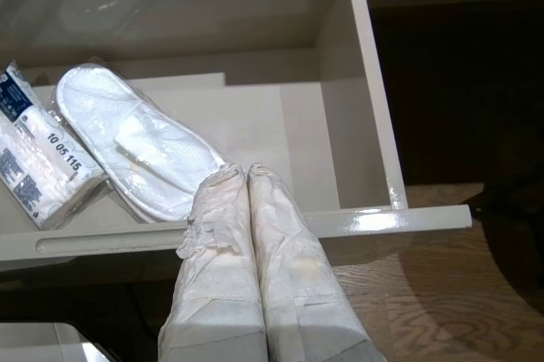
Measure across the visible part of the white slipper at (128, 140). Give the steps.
Physical size ≈ 9.5 cm
Opposite edges: (106, 171), (154, 106)
Size in the image = √((154 − 106)² + (171 − 106)²) = 81 px
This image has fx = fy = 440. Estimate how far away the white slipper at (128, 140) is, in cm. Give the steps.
Distance from the camera = focal length × physical size ÷ size in the image = 440 × 9.5 ÷ 81 = 51.6 cm
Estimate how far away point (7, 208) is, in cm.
53.6
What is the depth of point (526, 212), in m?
0.937
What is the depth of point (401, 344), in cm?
88.3
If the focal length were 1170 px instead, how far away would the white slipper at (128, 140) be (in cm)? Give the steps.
Distance from the camera = focal length × physical size ÷ size in the image = 1170 × 9.5 ÷ 81 = 137.2 cm
